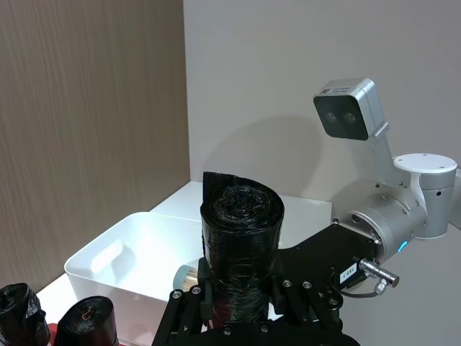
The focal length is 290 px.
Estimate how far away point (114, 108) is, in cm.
63.9
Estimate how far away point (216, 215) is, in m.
0.156
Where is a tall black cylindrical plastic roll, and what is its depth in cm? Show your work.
Position in the image: (87, 324)
Opposite edges: (60, 321), (114, 321)
Size in the image = 114 − 60 = 54 px
Physical size ≈ 4.9 cm
Distance from the camera = focal length × physical size ÷ size in the image = 290 × 4.9 ÷ 54 = 26.3 cm
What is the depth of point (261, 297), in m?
0.170
